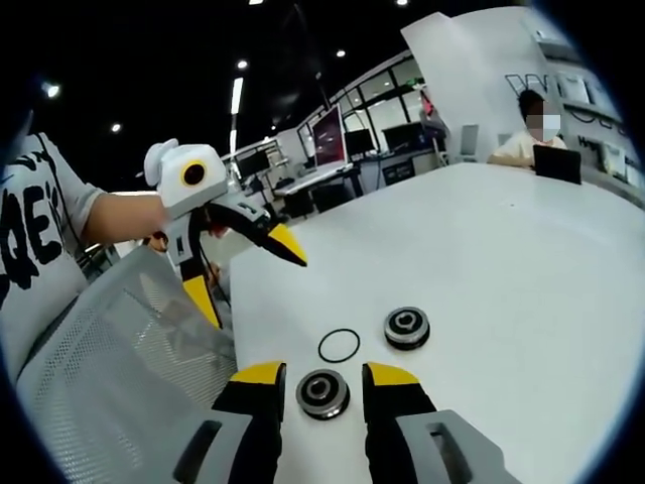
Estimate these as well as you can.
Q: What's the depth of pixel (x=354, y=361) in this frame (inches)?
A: It's 7.1 inches away.
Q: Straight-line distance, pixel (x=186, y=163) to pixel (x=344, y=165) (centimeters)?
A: Best guess: 61.5 centimeters.
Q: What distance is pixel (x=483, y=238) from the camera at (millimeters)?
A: Around 273 millimeters.
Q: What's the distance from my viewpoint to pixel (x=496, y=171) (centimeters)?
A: The depth is 58.5 centimeters.
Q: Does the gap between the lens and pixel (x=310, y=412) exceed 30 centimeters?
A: No
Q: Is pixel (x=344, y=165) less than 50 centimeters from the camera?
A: No
